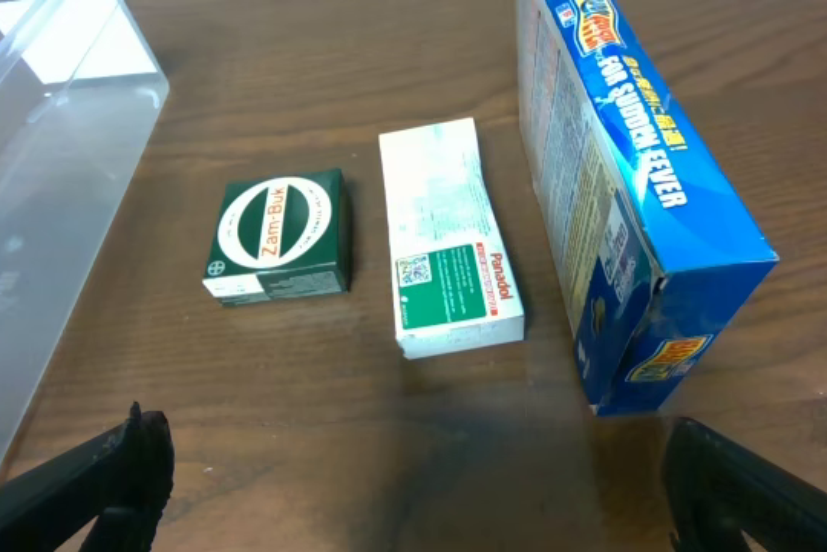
**Question:** How far should the end effector advance along its axis to be level with the white-green Panadol box at 457,296? Roughly is fine.
**Answer:** 0.11 m.

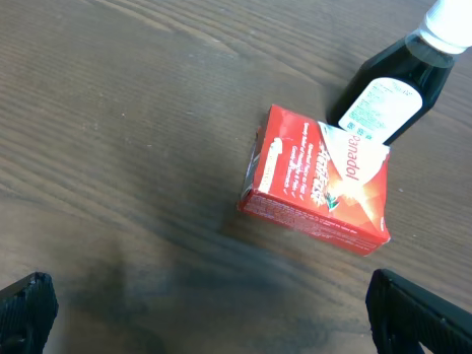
**Question:** How far should the end effector advance along its axis to be level with the red Panadol box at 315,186? Roughly is fine.
**Answer:** 0.10 m.

